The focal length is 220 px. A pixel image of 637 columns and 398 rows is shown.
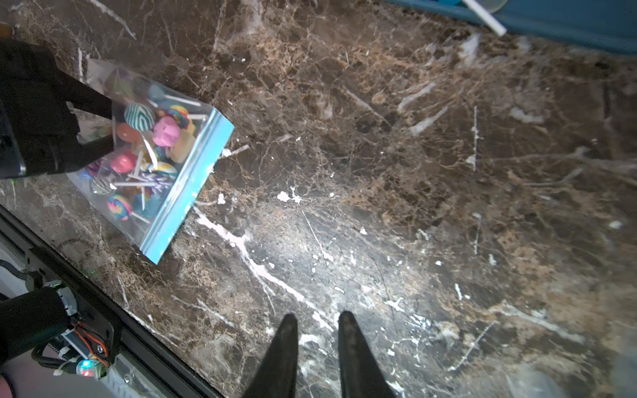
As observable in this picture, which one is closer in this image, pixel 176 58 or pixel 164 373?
pixel 176 58

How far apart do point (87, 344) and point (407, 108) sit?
0.44 m

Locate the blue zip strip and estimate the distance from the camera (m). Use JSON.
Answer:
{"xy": [187, 186], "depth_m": 0.211}

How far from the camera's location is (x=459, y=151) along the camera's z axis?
0.13 m

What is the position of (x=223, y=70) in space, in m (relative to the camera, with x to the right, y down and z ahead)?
(-0.077, -0.097, 0.182)

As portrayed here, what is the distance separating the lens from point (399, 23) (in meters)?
0.14

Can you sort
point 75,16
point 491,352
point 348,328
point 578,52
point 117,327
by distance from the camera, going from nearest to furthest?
point 348,328 → point 578,52 → point 491,352 → point 75,16 → point 117,327

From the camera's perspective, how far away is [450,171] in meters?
0.14

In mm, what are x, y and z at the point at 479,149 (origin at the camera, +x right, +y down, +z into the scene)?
(96, -26, 131)

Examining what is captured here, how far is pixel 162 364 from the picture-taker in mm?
263

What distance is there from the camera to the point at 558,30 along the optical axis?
0.11m

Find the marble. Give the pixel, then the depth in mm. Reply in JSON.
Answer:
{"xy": [413, 207], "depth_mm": 147}

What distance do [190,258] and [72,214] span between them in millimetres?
202

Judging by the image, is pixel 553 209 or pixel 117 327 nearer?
pixel 553 209

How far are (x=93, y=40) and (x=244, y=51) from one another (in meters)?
0.19

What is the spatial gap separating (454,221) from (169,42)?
0.873 feet

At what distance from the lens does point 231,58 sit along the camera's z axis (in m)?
0.18

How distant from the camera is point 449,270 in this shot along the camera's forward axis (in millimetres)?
145

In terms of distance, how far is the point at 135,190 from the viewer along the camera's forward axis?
23.3 centimetres
